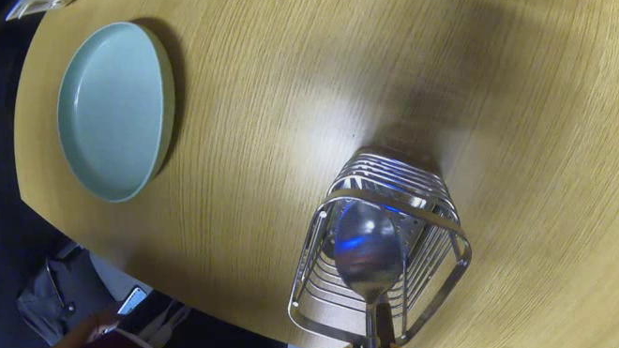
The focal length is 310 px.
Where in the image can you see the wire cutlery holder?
(432, 272)

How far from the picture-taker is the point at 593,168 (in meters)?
0.159

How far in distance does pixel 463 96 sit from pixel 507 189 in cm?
8.5

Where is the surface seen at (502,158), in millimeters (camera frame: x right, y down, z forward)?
(132, -17, 185)

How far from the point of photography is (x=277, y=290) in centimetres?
28.7

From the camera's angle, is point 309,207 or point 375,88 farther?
point 309,207

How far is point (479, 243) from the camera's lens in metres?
0.208

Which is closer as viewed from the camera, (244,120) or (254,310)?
(244,120)

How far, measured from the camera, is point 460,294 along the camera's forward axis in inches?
8.95

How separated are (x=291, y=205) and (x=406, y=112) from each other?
0.122 m

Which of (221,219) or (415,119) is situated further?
(221,219)

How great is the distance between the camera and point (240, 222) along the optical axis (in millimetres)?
270

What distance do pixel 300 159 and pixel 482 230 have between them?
0.153 meters

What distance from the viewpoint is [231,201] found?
26.5 centimetres

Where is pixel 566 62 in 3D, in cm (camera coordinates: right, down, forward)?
(16.9, -10.3, 14.6)

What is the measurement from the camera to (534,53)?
0.155m

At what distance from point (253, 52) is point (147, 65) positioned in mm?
110

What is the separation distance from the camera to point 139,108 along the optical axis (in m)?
0.257
